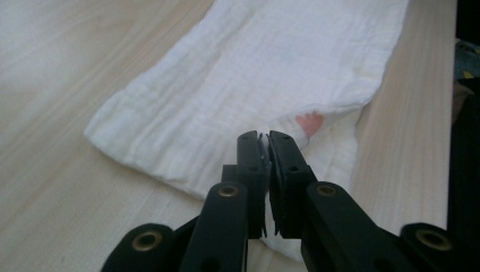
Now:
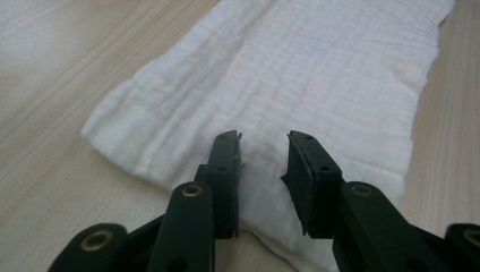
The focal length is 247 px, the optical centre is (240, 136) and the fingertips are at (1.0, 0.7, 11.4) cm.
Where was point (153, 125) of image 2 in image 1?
[139, 124]
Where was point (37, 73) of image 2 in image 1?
[49, 88]
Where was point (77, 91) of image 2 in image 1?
[82, 101]
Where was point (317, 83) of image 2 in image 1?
[284, 87]
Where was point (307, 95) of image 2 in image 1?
[274, 98]
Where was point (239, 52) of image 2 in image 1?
[216, 63]
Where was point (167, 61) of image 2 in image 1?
[153, 73]
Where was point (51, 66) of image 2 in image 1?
[59, 81]
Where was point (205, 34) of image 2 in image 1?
[185, 49]
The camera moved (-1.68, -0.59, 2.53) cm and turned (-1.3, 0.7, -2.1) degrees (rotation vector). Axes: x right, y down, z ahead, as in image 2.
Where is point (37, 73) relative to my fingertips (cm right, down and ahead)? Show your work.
In image 1: (49, 88)
Lens distortion: small
Without the rotation = (49, 88) rotated by (1.3, -0.7, 2.1) degrees = (45, 75)
Parallax in x = 45 - 37 = 8 px, too small to triangulate
Estimated depth: about 12.2 cm
Right of the camera = (x - centre x) * depth / focal length = (37 - 240) * 12.2 / 247 = -10.0 cm
Down from the camera = (y - centre y) * depth / focal length = (73 - 136) * 12.2 / 247 = -3.1 cm
From the fingertips = (right, down, depth) - fingertips = (-10.0, -3.1, 12.2) - (1.0, 0.7, 11.4) = (-11.0, -3.8, 0.8) cm
Would the fingertips close on that exact spot? no
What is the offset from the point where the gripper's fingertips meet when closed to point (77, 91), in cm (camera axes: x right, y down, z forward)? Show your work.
In image 1: (82, 101)
Lens distortion: small
Without the rotation = (82, 101) rotated by (1.3, -0.7, 2.1) degrees = (79, 89)
Parallax in x = 79 - 77 = 2 px, too small to triangulate
Estimated depth: about 12.2 cm
Right of the camera = (x - centre x) * depth / focal length = (77 - 240) * 12.2 / 247 = -8.1 cm
Down from the camera = (y - centre y) * depth / focal length = (91 - 136) * 12.2 / 247 = -2.2 cm
From the fingertips = (right, down, depth) - fingertips = (-8.1, -2.2, 12.2) - (1.0, 0.7, 11.4) = (-9.1, -2.9, 0.8) cm
Would the fingertips close on that exact spot? no
